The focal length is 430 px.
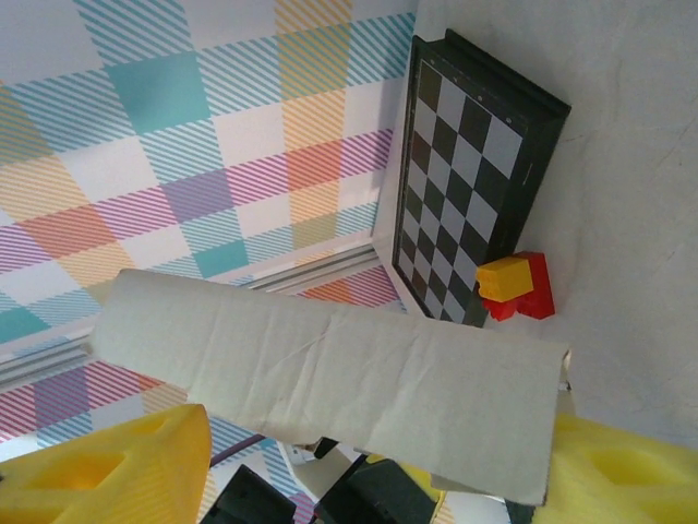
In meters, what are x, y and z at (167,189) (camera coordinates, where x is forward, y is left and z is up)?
(0.580, 0.240, 0.101)

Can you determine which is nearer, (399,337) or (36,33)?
(399,337)

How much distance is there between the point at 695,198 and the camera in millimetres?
269

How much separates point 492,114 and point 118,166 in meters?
0.430

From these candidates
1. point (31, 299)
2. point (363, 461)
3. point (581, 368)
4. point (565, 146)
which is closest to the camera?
point (363, 461)

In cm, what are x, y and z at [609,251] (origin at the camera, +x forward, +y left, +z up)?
(34.3, -21.4, 1.0)

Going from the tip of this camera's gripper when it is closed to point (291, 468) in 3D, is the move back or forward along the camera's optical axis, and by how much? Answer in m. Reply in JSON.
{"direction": "forward", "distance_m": 0.209}

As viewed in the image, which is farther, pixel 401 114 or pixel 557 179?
pixel 401 114

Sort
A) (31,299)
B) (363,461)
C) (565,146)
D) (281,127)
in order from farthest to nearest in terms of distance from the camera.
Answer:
(31,299)
(281,127)
(565,146)
(363,461)

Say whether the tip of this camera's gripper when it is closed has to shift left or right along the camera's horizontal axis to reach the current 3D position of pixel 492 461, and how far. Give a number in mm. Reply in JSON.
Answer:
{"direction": "right", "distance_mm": 23}

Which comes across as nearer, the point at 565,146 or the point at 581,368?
the point at 565,146

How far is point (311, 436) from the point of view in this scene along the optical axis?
84mm

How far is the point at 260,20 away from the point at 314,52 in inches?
3.04

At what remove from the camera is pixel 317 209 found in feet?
2.468

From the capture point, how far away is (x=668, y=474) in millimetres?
63

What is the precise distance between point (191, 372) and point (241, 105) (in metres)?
0.474

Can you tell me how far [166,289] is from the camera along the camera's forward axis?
11.8 cm

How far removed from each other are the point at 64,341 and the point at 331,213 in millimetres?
547

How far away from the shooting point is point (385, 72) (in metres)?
0.555

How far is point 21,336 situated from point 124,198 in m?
0.369

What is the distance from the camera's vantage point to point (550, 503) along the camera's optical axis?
0.224 feet

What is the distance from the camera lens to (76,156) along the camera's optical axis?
19.10 inches

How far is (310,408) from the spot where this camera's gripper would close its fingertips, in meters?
0.012

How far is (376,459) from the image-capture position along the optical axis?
0.286 metres

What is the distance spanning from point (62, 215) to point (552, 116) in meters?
0.570

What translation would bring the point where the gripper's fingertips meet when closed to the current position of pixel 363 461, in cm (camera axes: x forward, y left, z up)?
(20.3, -1.2, -10.2)

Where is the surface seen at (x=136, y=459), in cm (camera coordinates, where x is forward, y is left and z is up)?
(6.8, 3.3, -3.1)
